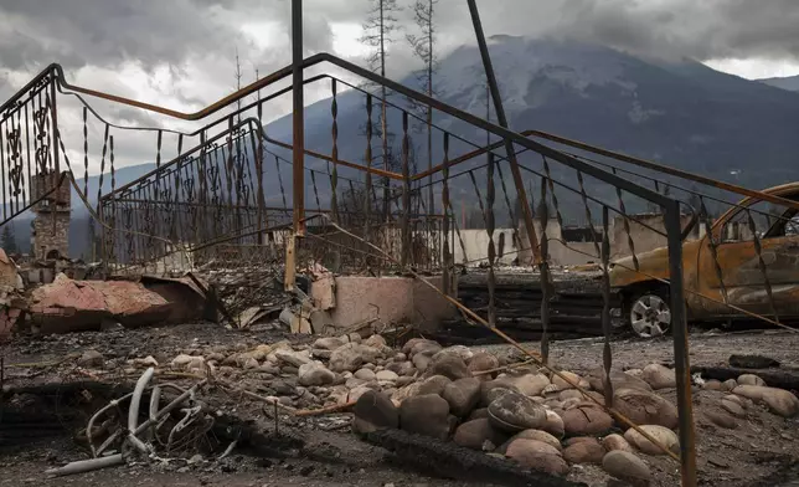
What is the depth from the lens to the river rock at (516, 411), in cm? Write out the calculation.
Opposite edges: (486, 411), (546, 411)
Real span across the view ≈ 29.1 cm
Span in pixels = 546 − 486 = 60 px
Focal length ≈ 670 px
Depth = focal length × real span ÷ span in pixels = 670 × 29.1 ÷ 60 = 324.9 cm
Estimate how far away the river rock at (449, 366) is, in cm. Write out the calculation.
Opposite edges: (428, 365), (471, 375)
Real span across the view ≈ 26.1 cm
Span in pixels = √((471 − 428)² + (375 − 365)²) = 44 px
Depth = focal length × real span ÷ span in pixels = 670 × 26.1 ÷ 44 = 397.4 cm
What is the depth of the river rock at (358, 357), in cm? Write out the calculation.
Opposite edges: (329, 367), (376, 347)
Real span across the view ≈ 39.7 cm
Span in pixels = √((376 − 329)² + (367 − 347)²) = 51 px
Depth = focal length × real span ÷ span in pixels = 670 × 39.7 ÷ 51 = 521.5 cm
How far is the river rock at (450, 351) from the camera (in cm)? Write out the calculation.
Opposite edges: (434, 354), (472, 356)
Real span across the view ≈ 26.7 cm
Span in pixels = √((472 − 434)² + (356 − 354)²) = 38 px
Depth = focal length × real span ÷ span in pixels = 670 × 26.7 ÷ 38 = 470.8 cm
